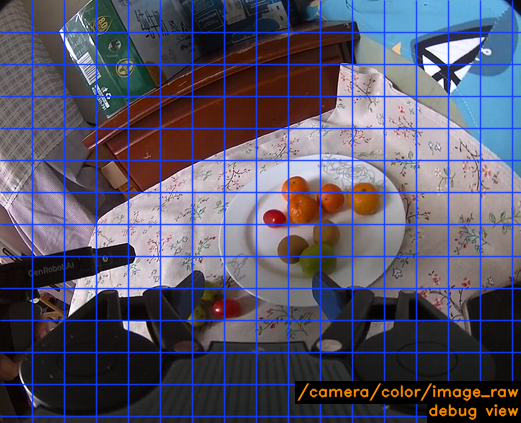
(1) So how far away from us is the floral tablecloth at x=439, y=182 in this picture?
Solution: ~21 cm
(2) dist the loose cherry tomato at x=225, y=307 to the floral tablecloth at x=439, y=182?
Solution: ~26 cm
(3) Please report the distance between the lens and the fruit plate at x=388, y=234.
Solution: ~21 cm
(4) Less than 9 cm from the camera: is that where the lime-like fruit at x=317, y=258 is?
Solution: No
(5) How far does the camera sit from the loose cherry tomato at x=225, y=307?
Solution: ~22 cm
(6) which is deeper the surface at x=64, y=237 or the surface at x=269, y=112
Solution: The surface at x=64, y=237
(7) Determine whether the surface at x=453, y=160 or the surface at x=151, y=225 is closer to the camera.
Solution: The surface at x=453, y=160
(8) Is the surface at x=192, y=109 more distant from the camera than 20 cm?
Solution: Yes
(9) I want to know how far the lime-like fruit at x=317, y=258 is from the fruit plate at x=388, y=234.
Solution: ~8 cm
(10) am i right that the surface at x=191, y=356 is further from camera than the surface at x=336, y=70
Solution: No
